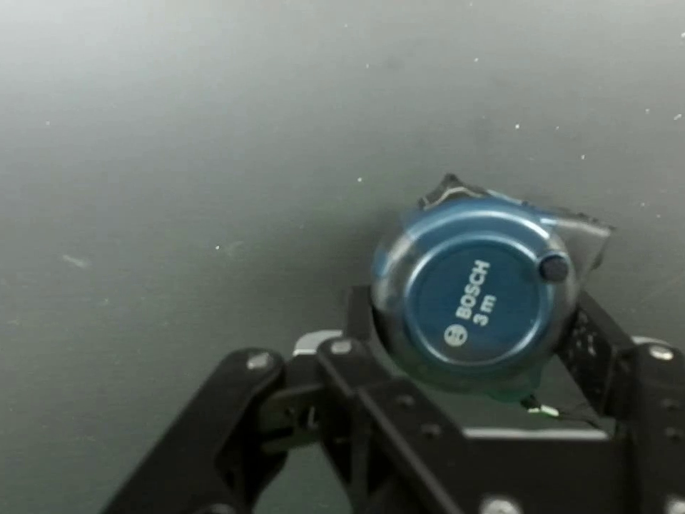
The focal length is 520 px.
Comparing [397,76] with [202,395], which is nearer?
[202,395]

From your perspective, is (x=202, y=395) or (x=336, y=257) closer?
(x=202, y=395)

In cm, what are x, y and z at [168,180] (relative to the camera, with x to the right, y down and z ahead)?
(-7.2, -3.2, 22.1)

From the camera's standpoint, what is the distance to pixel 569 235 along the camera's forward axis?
152 millimetres

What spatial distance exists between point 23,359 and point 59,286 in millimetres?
44

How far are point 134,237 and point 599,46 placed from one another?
202mm

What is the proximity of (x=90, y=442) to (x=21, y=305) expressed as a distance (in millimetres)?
75

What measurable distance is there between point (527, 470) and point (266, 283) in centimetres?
16.2

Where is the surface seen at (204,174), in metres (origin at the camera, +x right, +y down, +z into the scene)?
(-0.057, -0.034, 0.219)

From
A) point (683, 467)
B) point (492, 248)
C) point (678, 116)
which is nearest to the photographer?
point (683, 467)

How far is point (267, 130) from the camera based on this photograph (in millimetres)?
211

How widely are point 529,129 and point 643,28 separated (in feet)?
0.173

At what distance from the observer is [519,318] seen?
0.477 ft

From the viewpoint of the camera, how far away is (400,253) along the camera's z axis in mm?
148

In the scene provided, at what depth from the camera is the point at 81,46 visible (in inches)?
8.21

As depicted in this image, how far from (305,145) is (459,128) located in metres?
0.061

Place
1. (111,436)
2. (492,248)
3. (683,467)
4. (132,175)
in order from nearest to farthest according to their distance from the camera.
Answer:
(683,467) < (492,248) < (132,175) < (111,436)

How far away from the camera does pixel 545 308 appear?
0.472 feet

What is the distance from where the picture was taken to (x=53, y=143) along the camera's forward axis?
0.725 feet

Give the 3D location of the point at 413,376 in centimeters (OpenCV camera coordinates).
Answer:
(2.2, 3.7, 15.9)

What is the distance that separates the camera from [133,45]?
20.7 centimetres

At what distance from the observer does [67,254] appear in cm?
23.5
